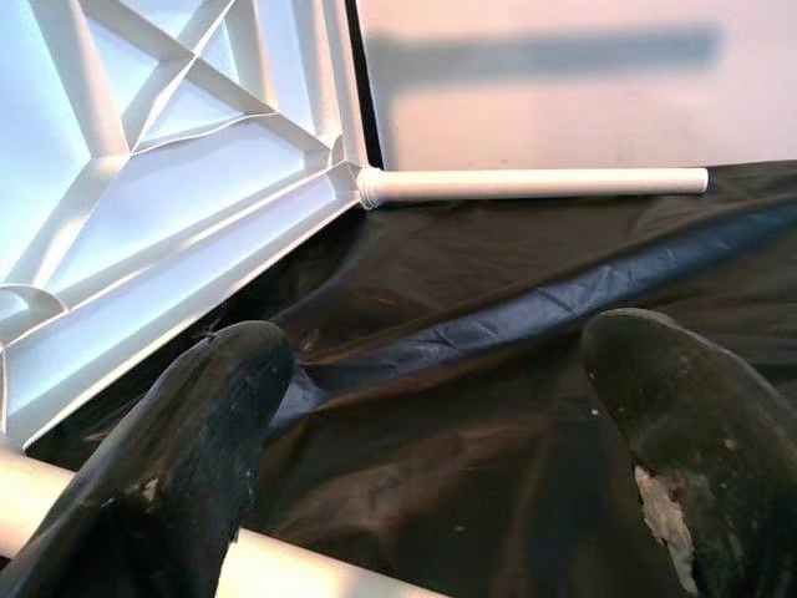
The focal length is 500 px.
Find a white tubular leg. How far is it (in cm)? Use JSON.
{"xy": [380, 187], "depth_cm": 62.6}
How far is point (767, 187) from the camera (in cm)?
49.9
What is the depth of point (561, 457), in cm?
21.4
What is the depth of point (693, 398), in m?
0.070
